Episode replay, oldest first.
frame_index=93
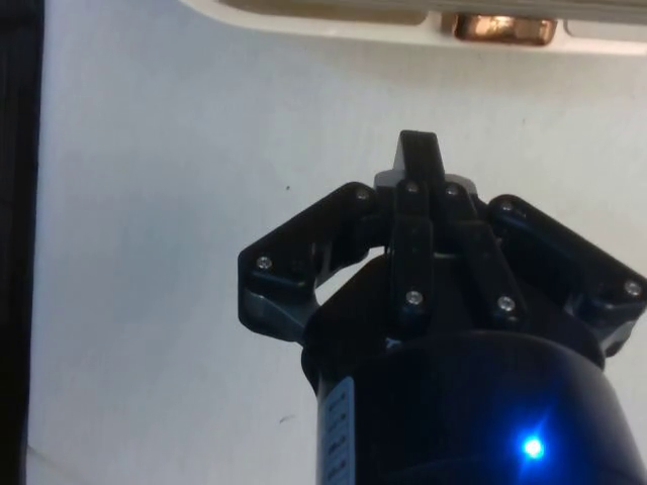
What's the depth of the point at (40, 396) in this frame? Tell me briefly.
Maybe 54.3 centimetres.
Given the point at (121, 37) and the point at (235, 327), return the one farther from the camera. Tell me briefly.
the point at (235, 327)
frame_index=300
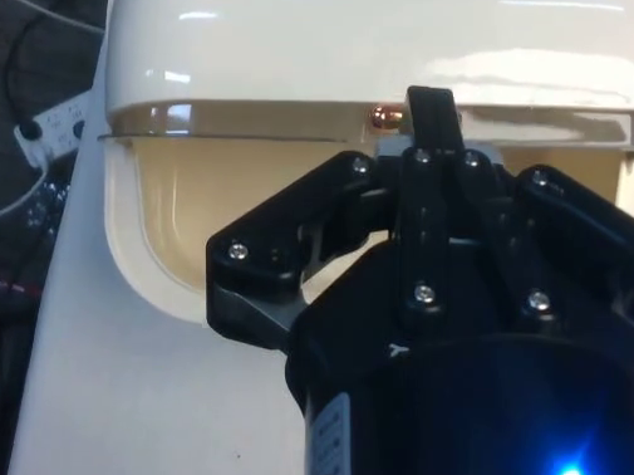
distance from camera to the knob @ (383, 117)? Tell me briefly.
About 36.2 centimetres from the camera.
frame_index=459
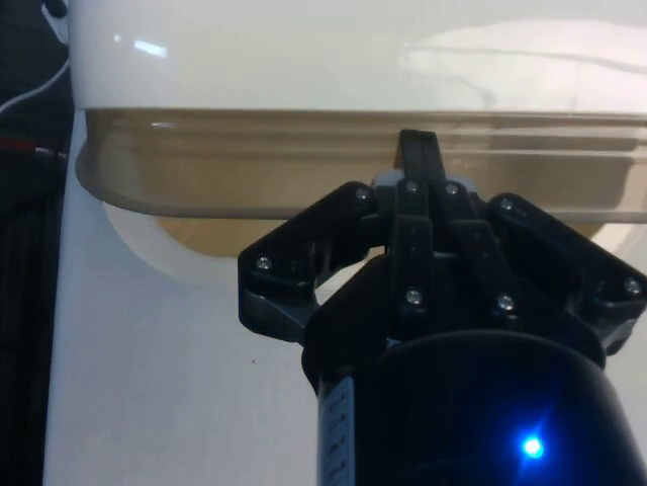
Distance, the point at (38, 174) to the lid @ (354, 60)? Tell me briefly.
~124.0 centimetres
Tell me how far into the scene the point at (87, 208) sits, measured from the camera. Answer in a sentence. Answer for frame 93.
The camera is 46.7 centimetres from the point at (87, 208).
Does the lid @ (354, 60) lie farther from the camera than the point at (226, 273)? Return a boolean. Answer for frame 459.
False
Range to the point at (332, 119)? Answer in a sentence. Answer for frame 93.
The point at (332, 119) sits about 43.4 centimetres away.
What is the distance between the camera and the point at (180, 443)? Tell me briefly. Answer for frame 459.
Looks like 59.0 centimetres.
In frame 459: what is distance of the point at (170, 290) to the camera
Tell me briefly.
Depth: 54.9 centimetres.
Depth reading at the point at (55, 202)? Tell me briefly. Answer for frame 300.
Around 142.1 centimetres.
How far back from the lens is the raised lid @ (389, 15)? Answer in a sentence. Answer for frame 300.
That's 38.2 centimetres.
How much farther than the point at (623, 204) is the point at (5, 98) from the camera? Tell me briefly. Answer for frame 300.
93.3 centimetres farther.
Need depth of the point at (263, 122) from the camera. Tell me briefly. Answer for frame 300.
Roughly 36.4 centimetres.
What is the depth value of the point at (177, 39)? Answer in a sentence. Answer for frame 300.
It's about 37.7 centimetres away.
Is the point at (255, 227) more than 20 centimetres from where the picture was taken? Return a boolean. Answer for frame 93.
True
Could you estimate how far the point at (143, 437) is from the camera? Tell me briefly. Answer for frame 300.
About 62.5 centimetres from the camera.
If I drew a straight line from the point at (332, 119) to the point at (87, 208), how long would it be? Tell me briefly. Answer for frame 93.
About 19.8 centimetres.
